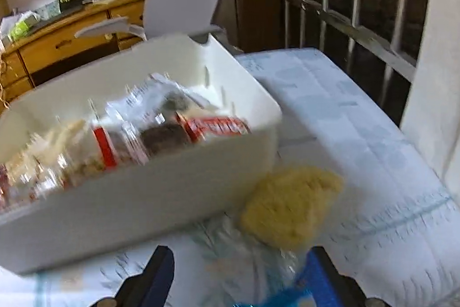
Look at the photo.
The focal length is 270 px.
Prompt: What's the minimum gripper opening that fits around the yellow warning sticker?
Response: I can't tell, because I don't see any yellow warning sticker.

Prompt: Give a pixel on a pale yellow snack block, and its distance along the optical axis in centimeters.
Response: (292,208), 20.6 cm

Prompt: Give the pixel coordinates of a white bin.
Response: (132,225)

